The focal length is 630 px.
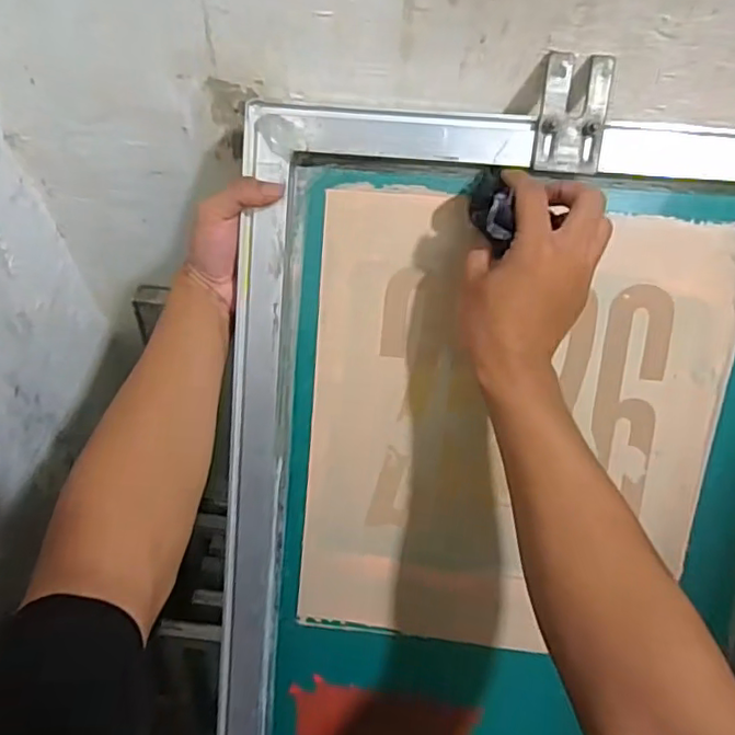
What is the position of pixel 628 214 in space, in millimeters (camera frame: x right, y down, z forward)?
(195, -117, 480)

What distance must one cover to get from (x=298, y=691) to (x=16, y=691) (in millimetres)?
278

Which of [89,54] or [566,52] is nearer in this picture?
[566,52]

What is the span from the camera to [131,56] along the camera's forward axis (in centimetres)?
47.1

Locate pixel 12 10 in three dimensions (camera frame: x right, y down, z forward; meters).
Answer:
(-0.266, -0.267, 0.447)

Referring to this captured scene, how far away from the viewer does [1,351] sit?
583 mm

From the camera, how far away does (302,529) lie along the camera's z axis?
54.7 centimetres

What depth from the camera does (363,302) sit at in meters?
0.499

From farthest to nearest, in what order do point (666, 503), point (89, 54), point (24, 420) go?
point (24, 420)
point (666, 503)
point (89, 54)

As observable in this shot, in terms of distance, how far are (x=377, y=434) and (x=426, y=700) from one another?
254mm

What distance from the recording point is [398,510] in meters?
0.540

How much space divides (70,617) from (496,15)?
474 millimetres

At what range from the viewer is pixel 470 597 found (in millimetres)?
552

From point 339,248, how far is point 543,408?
0.649 ft

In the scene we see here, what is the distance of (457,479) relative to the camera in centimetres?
52.7

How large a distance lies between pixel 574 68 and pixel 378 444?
31.7cm

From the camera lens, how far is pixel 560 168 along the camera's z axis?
45.0 centimetres

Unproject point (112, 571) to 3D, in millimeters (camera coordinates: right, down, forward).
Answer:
(-150, 118, 367)

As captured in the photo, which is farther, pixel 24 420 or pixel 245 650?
pixel 24 420

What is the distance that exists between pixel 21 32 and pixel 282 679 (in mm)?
583

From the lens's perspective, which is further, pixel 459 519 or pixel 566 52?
pixel 459 519

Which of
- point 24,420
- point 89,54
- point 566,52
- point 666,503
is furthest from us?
point 24,420

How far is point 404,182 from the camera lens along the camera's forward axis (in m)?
0.476
